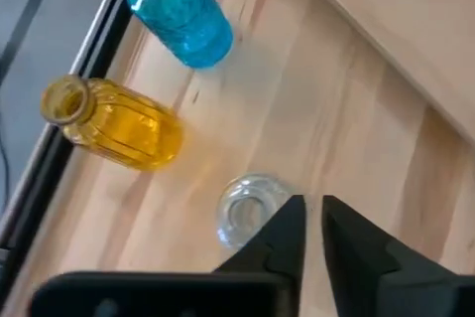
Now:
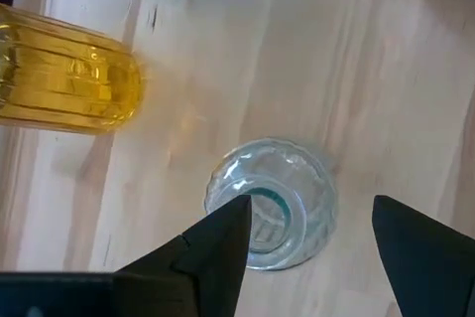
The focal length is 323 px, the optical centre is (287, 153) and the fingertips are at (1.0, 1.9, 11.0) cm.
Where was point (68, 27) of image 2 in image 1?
[144, 97]
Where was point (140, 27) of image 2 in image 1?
[185, 102]
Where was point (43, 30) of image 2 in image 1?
[131, 97]
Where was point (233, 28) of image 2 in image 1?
[248, 107]
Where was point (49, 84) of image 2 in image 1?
[128, 129]
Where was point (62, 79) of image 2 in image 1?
[136, 127]
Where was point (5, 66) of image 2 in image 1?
[109, 115]
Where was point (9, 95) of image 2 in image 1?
[107, 133]
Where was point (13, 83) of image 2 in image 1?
[111, 126]
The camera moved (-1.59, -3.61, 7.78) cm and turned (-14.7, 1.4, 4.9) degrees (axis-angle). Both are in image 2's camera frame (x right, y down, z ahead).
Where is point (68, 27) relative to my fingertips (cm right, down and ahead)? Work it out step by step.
Match in image 1: (144, 97)
Lens distortion: small
Without the rotation = (144, 97) rotated by (14.7, -1.4, -4.9) degrees = (114, 19)
Parallax in x = 114 − 68 = 46 px
Pixels from centre = 114 − 287 = -173 px
Depth = (focal length × move right − pixels from centre × move ahead) ÷ parallax = (323 × (-1.59) − (-173) × 7.78) ÷ 46 = (-513.57 − (-1345.94)) ÷ 46 = 832.37 ÷ 46 = 18.1 cm
Right of the camera ≈ -12.4 cm
Down from the camera ≈ -7.2 cm
Offset = (right, down, depth) − fingertips = (-12.4, -7.2, 18.1) − (1.0, 1.9, 11.0) = (-13.4, -9.1, 7.1) cm
Between the fingers? no
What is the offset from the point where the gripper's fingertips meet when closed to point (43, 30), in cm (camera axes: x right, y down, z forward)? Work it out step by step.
Match in image 1: (131, 97)
Lens distortion: small
Without the rotation = (131, 97) rotated by (14.7, -1.4, -4.9) degrees = (100, 20)
Parallax in x = 100 − 43 = 57 px
Pixels from centre = 100 − 287 = -187 px
Depth = (focal length × move right − pixels from centre × move ahead) ÷ parallax = (323 × (-1.59) − (-187) × 7.78) ÷ 57 = (-513.57 − (-1454.86)) ÷ 57 = 941.29 ÷ 57 = 16.5 cm
Right of the camera ≈ -12.7 cm
Down from the camera ≈ -6.4 cm
Offset = (right, down, depth) − fingertips = (-12.7, -6.4, 16.5) − (1.0, 1.9, 11.0) = (-13.7, -8.3, 5.5) cm
Between the fingers? no
